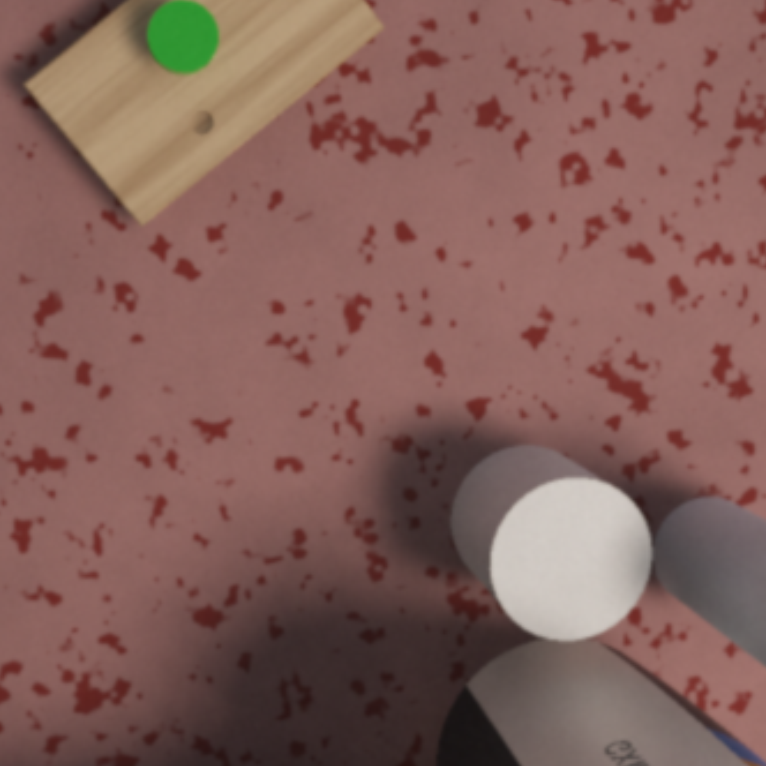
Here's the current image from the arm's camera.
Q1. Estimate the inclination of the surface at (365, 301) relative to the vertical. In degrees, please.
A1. About 90°.

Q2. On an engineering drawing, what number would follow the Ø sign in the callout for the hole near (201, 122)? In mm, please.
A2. About 6 mm.

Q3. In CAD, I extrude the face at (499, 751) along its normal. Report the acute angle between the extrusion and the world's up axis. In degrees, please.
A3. About 87°.

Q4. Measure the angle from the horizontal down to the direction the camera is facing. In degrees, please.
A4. About 75°.

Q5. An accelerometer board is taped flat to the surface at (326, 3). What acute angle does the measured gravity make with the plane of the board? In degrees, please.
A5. About 90°.

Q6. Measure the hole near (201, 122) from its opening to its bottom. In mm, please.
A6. About 3 mm.

